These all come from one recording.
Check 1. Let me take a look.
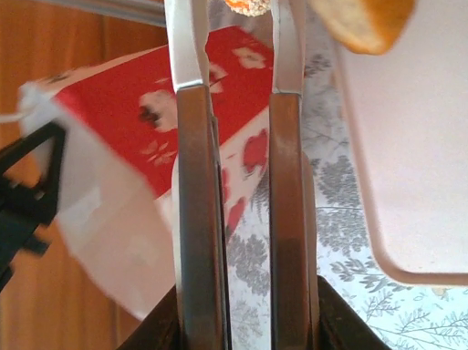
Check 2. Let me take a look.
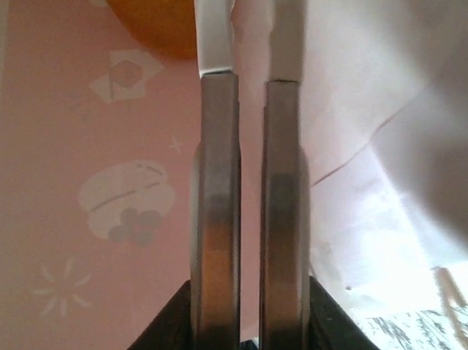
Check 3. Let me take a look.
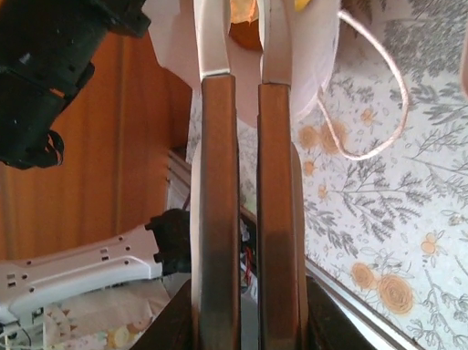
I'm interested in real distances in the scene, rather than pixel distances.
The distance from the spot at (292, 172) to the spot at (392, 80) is 0.307 m.
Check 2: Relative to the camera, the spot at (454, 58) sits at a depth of 0.123 m.
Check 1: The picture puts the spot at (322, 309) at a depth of 0.080 m.
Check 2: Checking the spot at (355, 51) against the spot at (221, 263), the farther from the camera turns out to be the spot at (355, 51).
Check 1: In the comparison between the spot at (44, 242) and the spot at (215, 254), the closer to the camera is the spot at (215, 254).
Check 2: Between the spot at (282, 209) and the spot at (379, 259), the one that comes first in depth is the spot at (282, 209).
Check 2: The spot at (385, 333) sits 0.271 m from the camera.
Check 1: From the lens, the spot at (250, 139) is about 0.341 m away.
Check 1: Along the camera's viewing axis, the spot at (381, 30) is 0.306 m out.
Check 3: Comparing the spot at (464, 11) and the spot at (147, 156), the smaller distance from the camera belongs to the spot at (464, 11).
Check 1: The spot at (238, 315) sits 0.570 m from the camera.
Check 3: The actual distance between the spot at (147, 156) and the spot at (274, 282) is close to 0.751 m.
